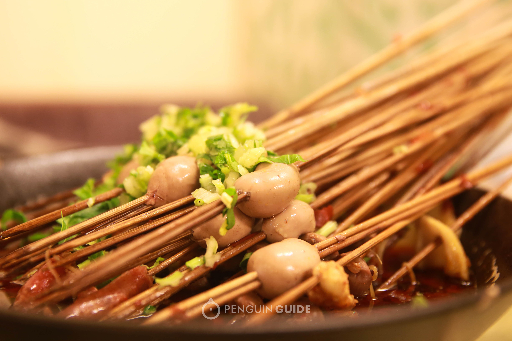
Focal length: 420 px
the point at (181, 254) depth estimate = 20.0 centimeters
d(the skewered meat piece located at (109, 294), the point at (181, 254)) = 3.6 centimeters
nearest pick (the point at (217, 276), the skewered meat piece located at (109, 294)) = the skewered meat piece located at (109, 294)
estimated 3D distance, the point at (228, 291) to the point at (232, 289) = 0.2 centimeters
camera-to-point at (232, 289) distance = 17.6 centimeters
the point at (228, 291) distance from lens = 17.4 centimeters
